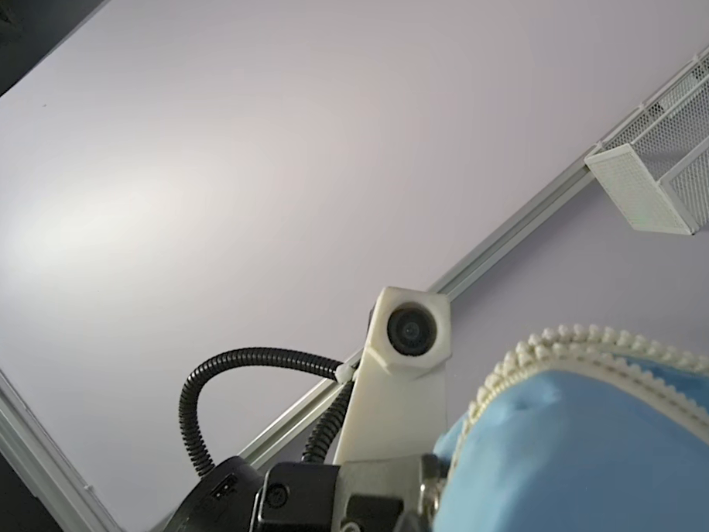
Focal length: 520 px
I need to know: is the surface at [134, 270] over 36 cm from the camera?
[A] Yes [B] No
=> [A]
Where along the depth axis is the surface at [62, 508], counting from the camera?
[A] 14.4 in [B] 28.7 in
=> [B]
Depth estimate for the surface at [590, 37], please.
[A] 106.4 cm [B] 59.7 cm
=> [B]
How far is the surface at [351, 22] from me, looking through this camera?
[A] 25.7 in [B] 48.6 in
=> [A]
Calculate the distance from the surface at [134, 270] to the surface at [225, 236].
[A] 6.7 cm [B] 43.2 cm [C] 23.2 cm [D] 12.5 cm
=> [D]
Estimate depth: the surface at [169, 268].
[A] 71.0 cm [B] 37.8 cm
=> [A]
